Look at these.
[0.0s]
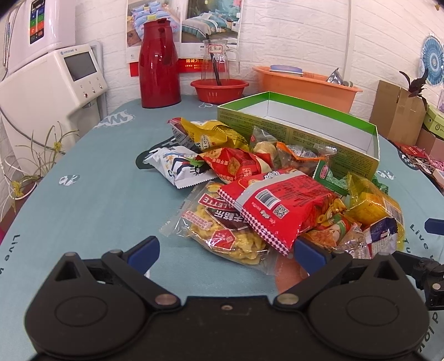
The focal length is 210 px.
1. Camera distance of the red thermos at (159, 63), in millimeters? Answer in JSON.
{"answer_mm": 512}
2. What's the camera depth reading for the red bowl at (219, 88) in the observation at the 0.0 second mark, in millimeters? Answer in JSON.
{"answer_mm": 540}
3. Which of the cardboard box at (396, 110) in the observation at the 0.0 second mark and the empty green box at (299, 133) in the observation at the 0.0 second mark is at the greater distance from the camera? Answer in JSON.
{"answer": "cardboard box"}
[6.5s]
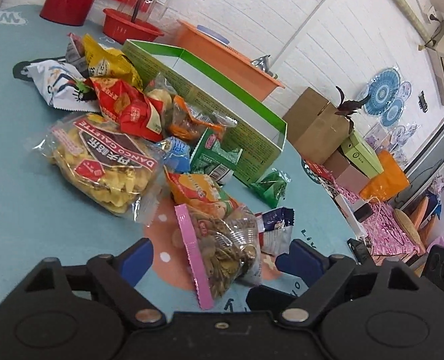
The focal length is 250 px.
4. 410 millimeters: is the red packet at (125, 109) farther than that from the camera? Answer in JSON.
{"answer": false}
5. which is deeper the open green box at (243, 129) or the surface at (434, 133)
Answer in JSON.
{"answer": "surface at (434, 133)"}
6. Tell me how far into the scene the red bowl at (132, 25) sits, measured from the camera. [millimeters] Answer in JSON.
{"answer_mm": 469}
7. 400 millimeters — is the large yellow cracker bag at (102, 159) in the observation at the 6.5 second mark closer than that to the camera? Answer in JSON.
{"answer": true}
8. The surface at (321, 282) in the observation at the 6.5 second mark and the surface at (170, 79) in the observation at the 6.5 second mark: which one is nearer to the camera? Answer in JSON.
{"answer": "surface at (321, 282) in the observation at the 6.5 second mark"}
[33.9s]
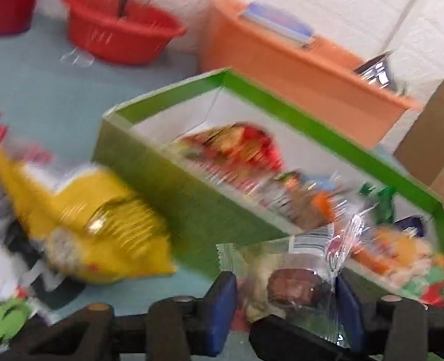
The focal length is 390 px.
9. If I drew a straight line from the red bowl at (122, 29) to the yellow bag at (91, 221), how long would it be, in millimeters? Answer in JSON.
{"answer_mm": 332}
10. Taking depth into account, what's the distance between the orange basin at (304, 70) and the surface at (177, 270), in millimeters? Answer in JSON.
{"answer_mm": 283}
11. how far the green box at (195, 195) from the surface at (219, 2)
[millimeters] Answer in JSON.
{"answer_mm": 334}
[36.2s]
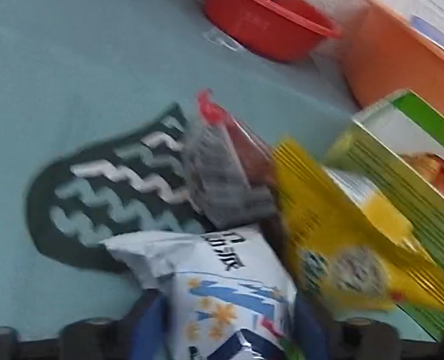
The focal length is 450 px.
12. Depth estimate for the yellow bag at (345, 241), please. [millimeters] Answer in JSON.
{"answer_mm": 164}
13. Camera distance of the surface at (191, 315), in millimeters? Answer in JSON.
{"answer_mm": 139}
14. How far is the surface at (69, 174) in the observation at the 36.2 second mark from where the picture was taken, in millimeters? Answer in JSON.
{"answer_mm": 204}
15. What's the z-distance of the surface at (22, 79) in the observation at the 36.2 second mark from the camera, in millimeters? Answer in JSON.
{"answer_mm": 245}
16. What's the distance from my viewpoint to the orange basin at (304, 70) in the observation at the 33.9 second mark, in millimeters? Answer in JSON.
{"answer_mm": 422}
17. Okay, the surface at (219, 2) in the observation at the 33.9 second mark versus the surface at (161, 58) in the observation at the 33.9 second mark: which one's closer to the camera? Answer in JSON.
{"answer": "surface at (219, 2) in the observation at the 33.9 second mark"}
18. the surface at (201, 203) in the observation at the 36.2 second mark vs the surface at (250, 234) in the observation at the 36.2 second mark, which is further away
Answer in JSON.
{"answer": "surface at (201, 203) in the observation at the 36.2 second mark"}
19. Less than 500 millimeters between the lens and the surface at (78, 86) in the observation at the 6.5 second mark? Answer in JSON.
{"answer": true}
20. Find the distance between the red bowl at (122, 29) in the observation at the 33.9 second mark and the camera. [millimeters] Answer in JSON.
{"answer_mm": 421}
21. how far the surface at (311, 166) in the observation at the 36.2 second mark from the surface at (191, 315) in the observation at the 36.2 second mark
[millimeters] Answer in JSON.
{"answer_mm": 71}
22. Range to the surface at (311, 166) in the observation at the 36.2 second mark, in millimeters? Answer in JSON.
{"answer_mm": 168}
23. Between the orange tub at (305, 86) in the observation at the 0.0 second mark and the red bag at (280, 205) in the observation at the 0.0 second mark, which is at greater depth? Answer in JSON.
{"answer": "orange tub"}
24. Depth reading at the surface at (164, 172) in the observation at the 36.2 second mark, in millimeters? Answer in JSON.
{"answer_mm": 242}
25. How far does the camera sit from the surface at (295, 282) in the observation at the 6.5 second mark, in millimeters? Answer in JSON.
{"answer_mm": 245}
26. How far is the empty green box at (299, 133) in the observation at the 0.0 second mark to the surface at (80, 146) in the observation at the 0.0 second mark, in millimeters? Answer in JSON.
{"answer_mm": 460}
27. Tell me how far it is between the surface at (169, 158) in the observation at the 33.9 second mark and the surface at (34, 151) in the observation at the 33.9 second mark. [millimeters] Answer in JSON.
{"answer_mm": 85}
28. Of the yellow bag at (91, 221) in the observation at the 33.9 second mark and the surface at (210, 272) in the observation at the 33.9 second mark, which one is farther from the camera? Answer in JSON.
{"answer": "surface at (210, 272) in the observation at the 33.9 second mark"}
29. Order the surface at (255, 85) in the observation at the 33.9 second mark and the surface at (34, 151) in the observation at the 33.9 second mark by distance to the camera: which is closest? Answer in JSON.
{"answer": "surface at (34, 151) in the observation at the 33.9 second mark"}
